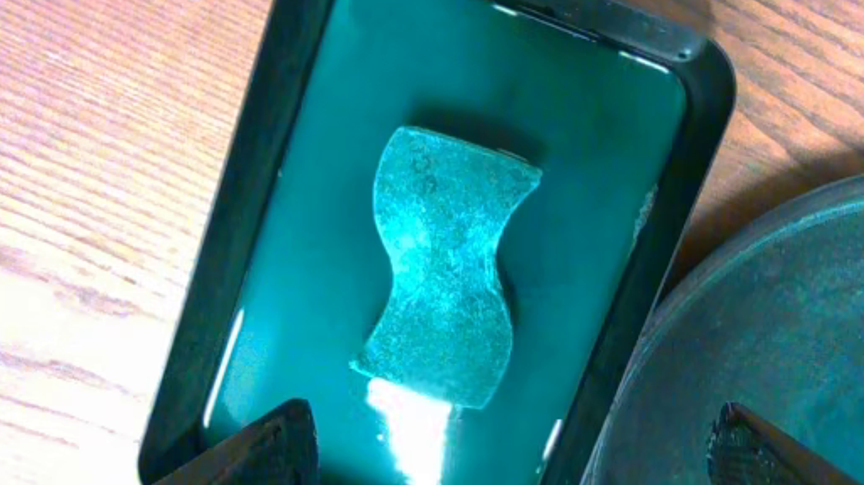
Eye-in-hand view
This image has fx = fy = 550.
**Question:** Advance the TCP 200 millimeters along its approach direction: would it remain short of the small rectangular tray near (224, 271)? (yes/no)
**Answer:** no

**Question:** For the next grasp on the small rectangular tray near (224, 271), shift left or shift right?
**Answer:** left

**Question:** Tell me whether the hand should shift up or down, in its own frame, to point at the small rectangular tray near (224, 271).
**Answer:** down

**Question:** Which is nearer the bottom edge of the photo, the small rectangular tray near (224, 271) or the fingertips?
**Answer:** the fingertips

